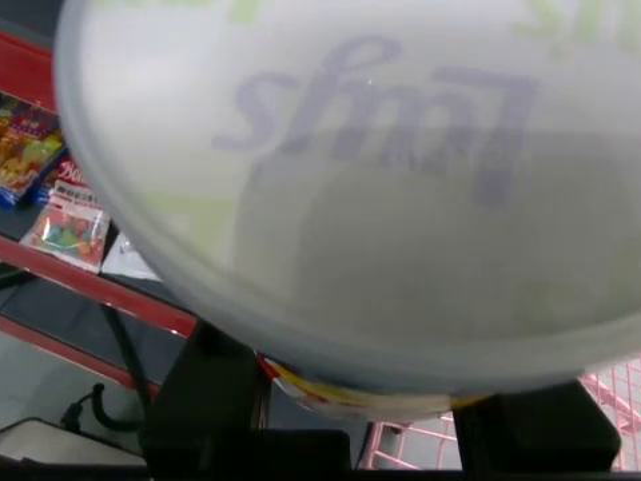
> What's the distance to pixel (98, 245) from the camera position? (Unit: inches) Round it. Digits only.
26
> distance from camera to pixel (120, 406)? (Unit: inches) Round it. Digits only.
39
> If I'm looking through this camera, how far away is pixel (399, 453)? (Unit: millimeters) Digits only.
949
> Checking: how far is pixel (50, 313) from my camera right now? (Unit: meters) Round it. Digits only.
1.00
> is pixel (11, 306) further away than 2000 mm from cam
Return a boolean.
False
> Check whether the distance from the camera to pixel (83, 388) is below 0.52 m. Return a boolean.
False
